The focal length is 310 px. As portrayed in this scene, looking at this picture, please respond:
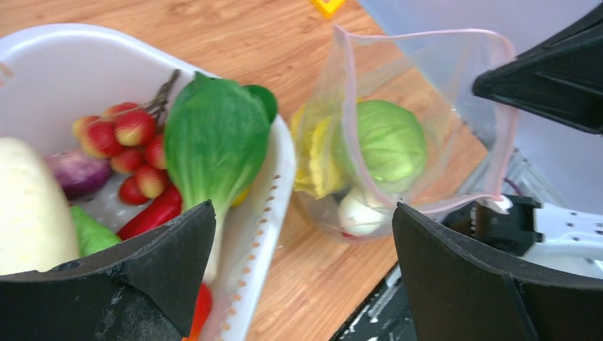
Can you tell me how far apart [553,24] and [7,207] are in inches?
30.63

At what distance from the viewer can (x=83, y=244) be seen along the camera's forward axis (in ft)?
0.952

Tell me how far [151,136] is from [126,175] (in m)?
0.099

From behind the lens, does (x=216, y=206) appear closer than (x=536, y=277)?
No

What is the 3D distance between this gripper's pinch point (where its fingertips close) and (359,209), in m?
0.161

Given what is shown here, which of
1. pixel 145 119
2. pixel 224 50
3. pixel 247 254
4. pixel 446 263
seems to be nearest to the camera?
pixel 446 263

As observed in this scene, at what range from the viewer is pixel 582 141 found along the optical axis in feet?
1.954

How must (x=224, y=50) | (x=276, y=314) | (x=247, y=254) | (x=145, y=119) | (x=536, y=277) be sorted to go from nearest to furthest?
(x=536, y=277)
(x=247, y=254)
(x=145, y=119)
(x=276, y=314)
(x=224, y=50)

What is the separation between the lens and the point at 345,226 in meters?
0.316

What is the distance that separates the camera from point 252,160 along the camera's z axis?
0.314 m

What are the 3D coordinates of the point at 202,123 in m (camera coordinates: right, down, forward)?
(-0.100, -0.047, 0.292)

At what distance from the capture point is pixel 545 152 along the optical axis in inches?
25.75

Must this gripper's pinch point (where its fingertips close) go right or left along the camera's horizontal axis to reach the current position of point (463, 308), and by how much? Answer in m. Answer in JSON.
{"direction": "right", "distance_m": 0.044}

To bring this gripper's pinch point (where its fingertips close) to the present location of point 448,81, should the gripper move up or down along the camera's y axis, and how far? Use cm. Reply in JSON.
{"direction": "up", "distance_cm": 8.8}

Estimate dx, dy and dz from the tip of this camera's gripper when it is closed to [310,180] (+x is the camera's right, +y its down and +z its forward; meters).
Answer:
(0.005, -0.010, 0.170)

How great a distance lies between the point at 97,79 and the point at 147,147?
0.092m

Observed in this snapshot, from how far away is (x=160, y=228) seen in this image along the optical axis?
10.6 cm

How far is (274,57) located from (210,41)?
109 millimetres

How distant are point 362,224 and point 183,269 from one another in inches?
8.74

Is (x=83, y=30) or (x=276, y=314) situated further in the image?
(x=276, y=314)

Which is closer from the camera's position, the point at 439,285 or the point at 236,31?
the point at 439,285

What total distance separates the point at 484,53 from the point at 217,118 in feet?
0.735

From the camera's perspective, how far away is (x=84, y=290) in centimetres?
6.0

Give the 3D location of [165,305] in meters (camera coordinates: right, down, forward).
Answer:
(-0.044, 0.041, 0.095)

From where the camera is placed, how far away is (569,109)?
0.202m

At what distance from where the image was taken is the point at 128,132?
11.93 inches

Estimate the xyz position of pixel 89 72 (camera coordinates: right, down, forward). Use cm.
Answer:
(-23.0, -10.7, 32.0)
